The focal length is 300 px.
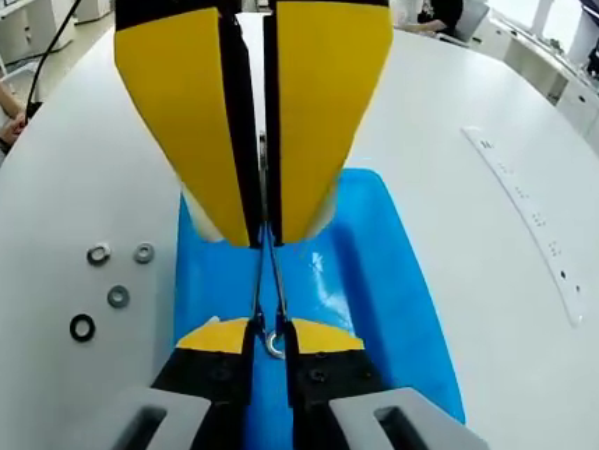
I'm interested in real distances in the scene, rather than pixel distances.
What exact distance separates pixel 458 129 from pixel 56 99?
0.550 meters

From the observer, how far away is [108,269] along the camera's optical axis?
0.168m

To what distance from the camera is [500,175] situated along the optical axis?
0.300 meters

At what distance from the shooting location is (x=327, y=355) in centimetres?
8.4

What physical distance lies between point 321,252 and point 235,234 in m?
0.147

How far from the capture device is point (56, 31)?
1722mm

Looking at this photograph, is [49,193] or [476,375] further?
[49,193]

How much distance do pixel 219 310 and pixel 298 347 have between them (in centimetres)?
9.2

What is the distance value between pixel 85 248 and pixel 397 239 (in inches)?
8.15

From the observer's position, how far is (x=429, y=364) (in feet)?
0.414

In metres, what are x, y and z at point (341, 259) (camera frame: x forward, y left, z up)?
(0.202, -0.029, -0.024)

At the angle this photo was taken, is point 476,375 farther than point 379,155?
No

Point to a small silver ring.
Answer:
(271, 338)

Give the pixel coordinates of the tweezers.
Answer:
[279, 281]

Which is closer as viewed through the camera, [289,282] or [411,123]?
[289,282]

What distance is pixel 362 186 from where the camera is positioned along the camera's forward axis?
0.610ft

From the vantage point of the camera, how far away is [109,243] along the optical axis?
179 mm

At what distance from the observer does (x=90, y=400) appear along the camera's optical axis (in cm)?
11.7

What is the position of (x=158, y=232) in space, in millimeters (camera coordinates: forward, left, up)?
(193, 99, -7)
